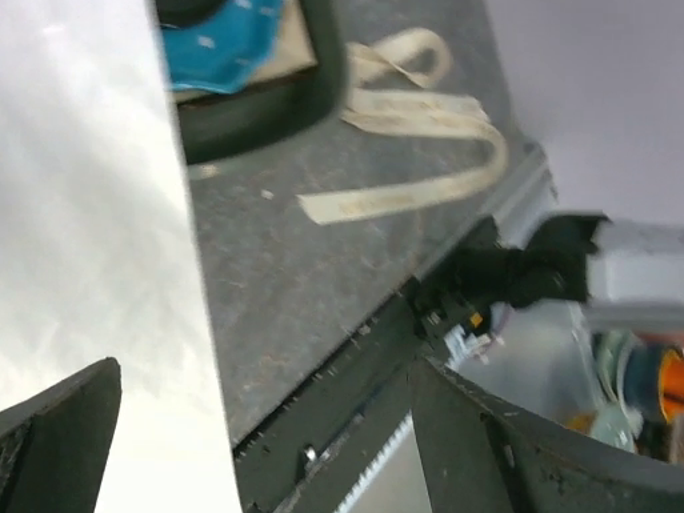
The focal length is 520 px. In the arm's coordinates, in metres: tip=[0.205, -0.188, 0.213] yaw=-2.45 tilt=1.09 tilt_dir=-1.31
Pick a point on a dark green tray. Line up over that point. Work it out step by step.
Dark green tray: pixel (236, 131)
Going straight down, the gripper lands at: (54, 352)
Error right in the image ≈ 0.130 m
Error up in the image ≈ 0.162 m
Image right, in the arm's axes = (cos(yaw), sin(yaw)) = (cos(-2.45), sin(-2.45)) = (-0.770, -0.638)
Image up, in the arm's axes = (-sin(yaw), cos(yaw)) = (0.638, -0.770)
Move = error right × image right + error up × image up = 0.130 × (-0.770, -0.638) + 0.162 × (0.638, -0.770) = (0.003, -0.208) m
New position = tip + move = (0.205, -0.188) + (0.003, -0.208) = (0.208, -0.396) m
Length of the move = √(0.003² + (-0.208)²) = 0.208 m
Lined up before moving (within 0.02 m)? 0.208 ≥ 0.02, so no
